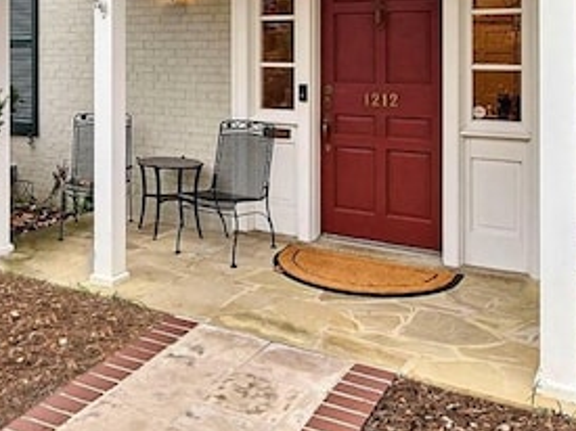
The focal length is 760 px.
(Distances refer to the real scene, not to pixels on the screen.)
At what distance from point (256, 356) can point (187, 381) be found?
448mm

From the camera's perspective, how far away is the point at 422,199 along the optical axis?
6001mm

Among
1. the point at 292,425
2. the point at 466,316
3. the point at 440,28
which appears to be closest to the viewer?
the point at 292,425

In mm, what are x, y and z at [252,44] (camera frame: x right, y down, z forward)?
(-302, -1413, 6285)

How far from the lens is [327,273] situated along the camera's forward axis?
5.46m

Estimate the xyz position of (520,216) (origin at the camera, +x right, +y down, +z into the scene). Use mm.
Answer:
(1575, -3, 5606)

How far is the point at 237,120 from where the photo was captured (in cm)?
632

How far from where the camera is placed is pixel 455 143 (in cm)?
570

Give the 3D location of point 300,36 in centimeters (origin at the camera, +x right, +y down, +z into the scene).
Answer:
(9, -143, 609)

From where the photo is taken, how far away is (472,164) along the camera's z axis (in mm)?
5707

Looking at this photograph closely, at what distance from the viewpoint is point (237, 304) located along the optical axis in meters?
4.74

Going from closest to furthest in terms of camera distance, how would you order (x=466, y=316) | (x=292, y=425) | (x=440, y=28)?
1. (x=292, y=425)
2. (x=466, y=316)
3. (x=440, y=28)

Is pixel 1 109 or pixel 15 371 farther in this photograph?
pixel 1 109

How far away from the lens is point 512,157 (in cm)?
558

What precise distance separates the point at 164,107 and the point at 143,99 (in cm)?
23

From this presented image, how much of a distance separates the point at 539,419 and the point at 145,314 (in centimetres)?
213

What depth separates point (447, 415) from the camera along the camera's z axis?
3513 millimetres

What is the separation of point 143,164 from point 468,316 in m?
2.99

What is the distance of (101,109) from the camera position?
16.2ft

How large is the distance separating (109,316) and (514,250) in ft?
9.51

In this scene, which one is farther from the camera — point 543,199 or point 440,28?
point 440,28

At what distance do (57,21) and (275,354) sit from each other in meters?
4.54

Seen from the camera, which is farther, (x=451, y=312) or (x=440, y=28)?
(x=440, y=28)
